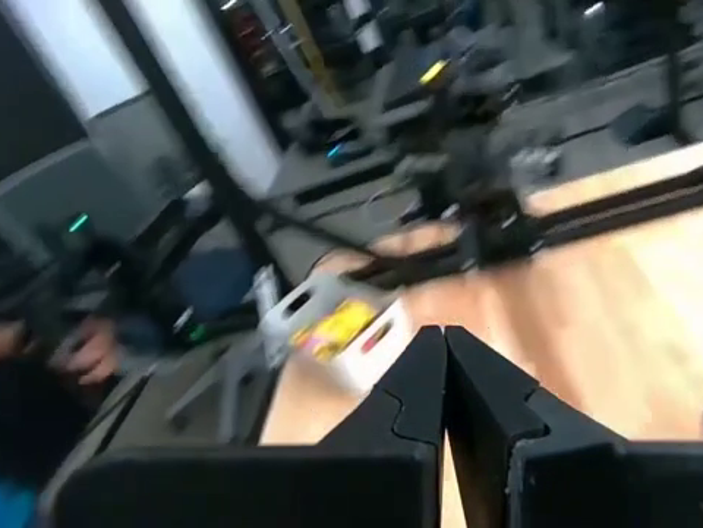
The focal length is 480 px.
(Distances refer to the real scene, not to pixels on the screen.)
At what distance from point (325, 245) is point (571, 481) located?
71.8 cm

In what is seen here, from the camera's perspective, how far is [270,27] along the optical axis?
3.457 meters

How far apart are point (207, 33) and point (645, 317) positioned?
3546 mm

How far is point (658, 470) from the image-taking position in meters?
0.033

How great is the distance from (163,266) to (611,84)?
3424 millimetres

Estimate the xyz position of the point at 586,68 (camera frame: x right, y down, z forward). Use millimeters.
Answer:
(1737, -1448, 3331)

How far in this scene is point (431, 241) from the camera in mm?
861

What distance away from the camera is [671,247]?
59.9 cm

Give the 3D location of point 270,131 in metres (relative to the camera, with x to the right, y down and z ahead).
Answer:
(-0.611, -1.018, 3.733)

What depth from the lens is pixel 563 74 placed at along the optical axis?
987mm

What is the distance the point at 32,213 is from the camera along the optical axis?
1.756m

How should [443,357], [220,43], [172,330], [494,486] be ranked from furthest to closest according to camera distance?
[220,43] → [172,330] → [443,357] → [494,486]

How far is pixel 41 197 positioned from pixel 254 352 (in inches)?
37.83

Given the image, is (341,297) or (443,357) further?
(341,297)

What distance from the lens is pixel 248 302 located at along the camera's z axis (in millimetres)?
911

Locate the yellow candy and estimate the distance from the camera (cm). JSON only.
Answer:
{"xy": [343, 326], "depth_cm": 69.6}

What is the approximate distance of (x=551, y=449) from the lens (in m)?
0.052

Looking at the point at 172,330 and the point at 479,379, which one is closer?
the point at 479,379
